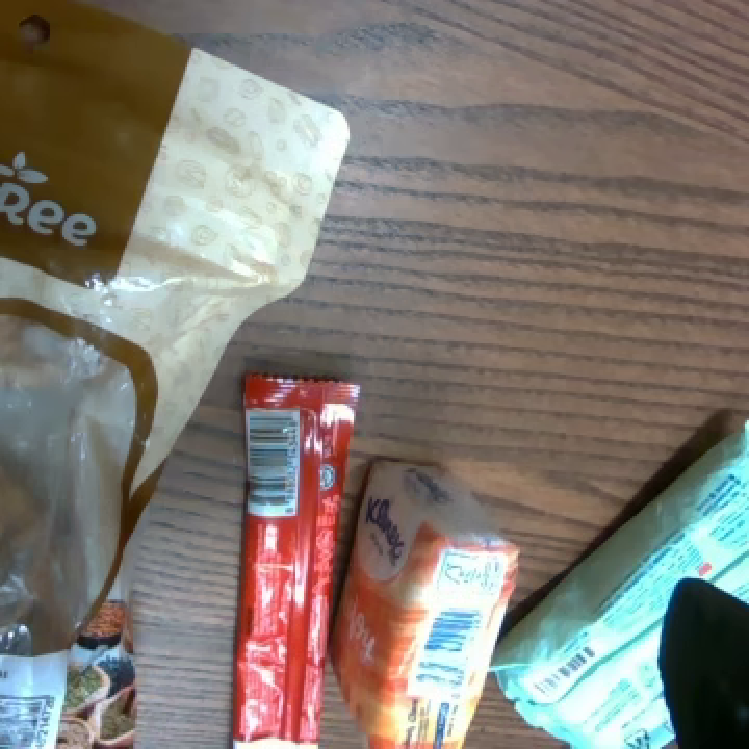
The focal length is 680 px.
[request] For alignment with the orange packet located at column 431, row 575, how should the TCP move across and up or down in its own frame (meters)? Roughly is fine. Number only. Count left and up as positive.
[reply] -0.03, -0.05
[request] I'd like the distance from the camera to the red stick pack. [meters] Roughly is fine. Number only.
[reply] 0.20
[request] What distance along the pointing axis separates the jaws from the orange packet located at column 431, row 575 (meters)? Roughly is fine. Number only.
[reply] 0.06
